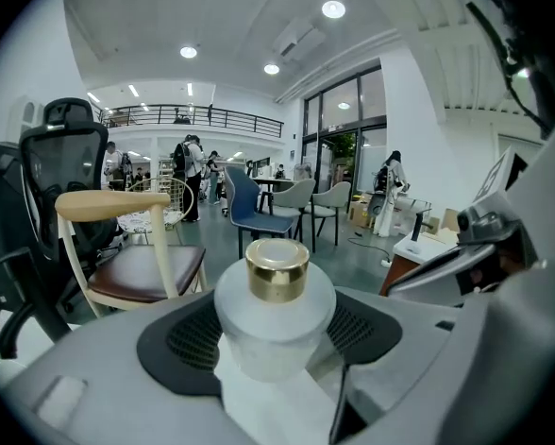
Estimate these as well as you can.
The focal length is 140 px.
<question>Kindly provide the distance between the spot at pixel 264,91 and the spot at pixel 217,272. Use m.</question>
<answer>7.069 m</answer>
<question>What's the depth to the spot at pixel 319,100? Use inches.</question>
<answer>173.4 in</answer>
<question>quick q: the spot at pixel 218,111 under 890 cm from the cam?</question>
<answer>Yes</answer>
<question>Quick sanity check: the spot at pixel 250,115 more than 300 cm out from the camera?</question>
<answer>Yes</answer>
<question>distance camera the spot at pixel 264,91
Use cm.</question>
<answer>479.0 cm</answer>
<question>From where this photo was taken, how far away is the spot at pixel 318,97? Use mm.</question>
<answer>4461 mm</answer>
